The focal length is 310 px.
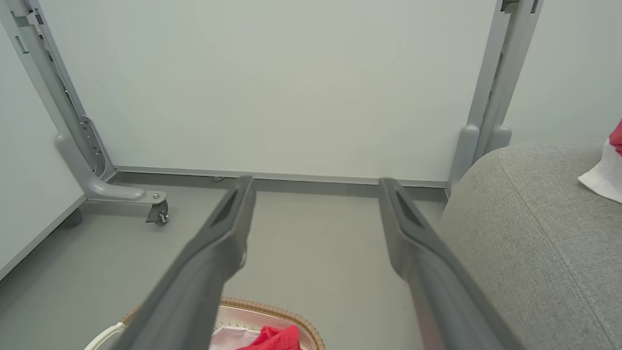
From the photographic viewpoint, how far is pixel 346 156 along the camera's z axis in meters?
0.775

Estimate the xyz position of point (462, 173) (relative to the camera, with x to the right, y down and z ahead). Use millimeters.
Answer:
(361, -3, 740)

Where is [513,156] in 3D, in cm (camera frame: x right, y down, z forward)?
(26.9, -2.4, 41.0)

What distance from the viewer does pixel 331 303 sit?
61.2 cm

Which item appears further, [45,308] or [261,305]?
[45,308]

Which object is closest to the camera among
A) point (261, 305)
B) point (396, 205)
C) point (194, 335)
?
point (194, 335)

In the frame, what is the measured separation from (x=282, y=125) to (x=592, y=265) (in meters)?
0.607

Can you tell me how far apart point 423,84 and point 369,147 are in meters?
0.188

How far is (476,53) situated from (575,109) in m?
0.252

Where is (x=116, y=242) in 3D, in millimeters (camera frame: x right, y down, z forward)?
(-487, 170, 763)

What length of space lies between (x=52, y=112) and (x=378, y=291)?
819mm

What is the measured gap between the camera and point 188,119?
77.0cm

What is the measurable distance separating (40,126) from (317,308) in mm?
712

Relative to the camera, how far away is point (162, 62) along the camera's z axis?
69.1cm

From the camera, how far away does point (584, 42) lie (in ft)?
1.847

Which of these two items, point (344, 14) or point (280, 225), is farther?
point (280, 225)

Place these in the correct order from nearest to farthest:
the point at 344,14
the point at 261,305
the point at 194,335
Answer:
the point at 194,335 < the point at 261,305 < the point at 344,14

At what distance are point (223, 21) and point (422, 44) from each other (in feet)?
1.340

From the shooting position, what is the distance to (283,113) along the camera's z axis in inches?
28.68

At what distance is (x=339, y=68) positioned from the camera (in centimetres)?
65.2

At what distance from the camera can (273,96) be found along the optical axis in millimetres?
706

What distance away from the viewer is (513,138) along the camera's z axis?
0.692m
